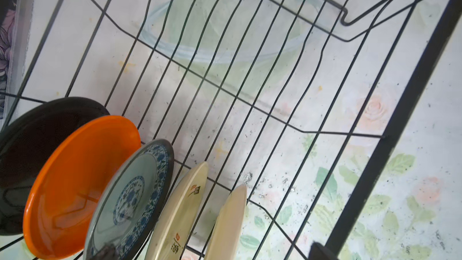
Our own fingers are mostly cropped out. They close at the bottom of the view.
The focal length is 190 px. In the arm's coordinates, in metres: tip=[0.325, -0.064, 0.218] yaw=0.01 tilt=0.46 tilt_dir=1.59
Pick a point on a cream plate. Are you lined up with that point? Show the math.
Cream plate: pixel (181, 200)
Going straight down, the gripper lands at: (212, 181)
Offset right in the picture: about -0.028 m
Offset up in the picture: about 0.005 m, ignoring height (the point only appears below the landing spot because of the viewpoint)
Picture right, in the arm's axes = (cos(yaw), sin(yaw)) = (cos(0.01), sin(0.01)) = (1.000, 0.010)
Picture up, in the arm's axes = (-sin(yaw), cos(yaw)) = (-0.010, 1.000)
Move = offset right * picture right + offset up * picture up = -0.028 * (1.000, 0.010) + 0.005 * (-0.010, 1.000) = (-0.028, 0.005) m
Target = tip + move = (0.325, -0.064) + (-0.028, 0.005) = (0.297, -0.059) m
Distance to move = sqrt((-0.028)^2 + 0.005^2) = 0.028 m
Lined up (within 0.02 m)? 0.028 >= 0.02, so no
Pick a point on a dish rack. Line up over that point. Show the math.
Dish rack: pixel (337, 17)
Going straight down, the gripper lands at: (212, 181)
Offset right in the picture: about 0.184 m
Offset up in the picture: about 0.228 m
Picture right, in the arm's axes = (cos(yaw), sin(yaw)) = (cos(0.01), sin(0.01)) = (1.000, 0.010)
Picture up, in the arm's axes = (-sin(yaw), cos(yaw)) = (-0.010, 1.000)
Move = offset right * picture right + offset up * picture up = 0.184 * (1.000, 0.010) + 0.228 * (-0.010, 1.000) = (0.182, 0.230) m
Target = tip + move = (0.325, -0.064) + (0.182, 0.230) = (0.507, 0.166) m
Distance to move = sqrt(0.182^2 + 0.230^2) = 0.293 m
Lined up before moving (within 0.02 m)? 0.293 >= 0.02, so no
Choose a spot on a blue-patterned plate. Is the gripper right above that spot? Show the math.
Blue-patterned plate: pixel (131, 202)
Going straight down, the gripper lands at: (212, 181)
Offset right in the picture: about -0.087 m
Offset up in the picture: about -0.007 m
Picture right, in the arm's axes = (cos(yaw), sin(yaw)) = (cos(0.01), sin(0.01)) = (1.000, 0.010)
Picture up, in the arm's axes = (-sin(yaw), cos(yaw)) = (-0.010, 1.000)
Move = offset right * picture right + offset up * picture up = -0.087 * (1.000, 0.010) + (-0.007) * (-0.010, 1.000) = (-0.087, -0.008) m
Target = tip + move = (0.325, -0.064) + (-0.087, -0.008) = (0.238, -0.072) m
Distance to move = sqrt((-0.087)^2 + (-0.008)^2) = 0.087 m
Lined up (within 0.02 m)? 0.087 >= 0.02, so no
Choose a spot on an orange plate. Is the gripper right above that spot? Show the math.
Orange plate: pixel (75, 175)
Going straight down, the gripper lands at: (212, 181)
Offset right in the picture: about -0.134 m
Offset up in the picture: about 0.024 m
Picture right, in the arm's axes = (cos(yaw), sin(yaw)) = (cos(0.01), sin(0.01)) = (1.000, 0.010)
Picture up, in the arm's axes = (-sin(yaw), cos(yaw)) = (-0.010, 1.000)
Move = offset right * picture right + offset up * picture up = -0.134 * (1.000, 0.010) + 0.024 * (-0.010, 1.000) = (-0.134, 0.023) m
Target = tip + move = (0.325, -0.064) + (-0.134, 0.023) = (0.191, -0.041) m
Distance to move = sqrt((-0.134)^2 + 0.023^2) = 0.136 m
Lined up (within 0.02 m)? 0.136 >= 0.02, so no
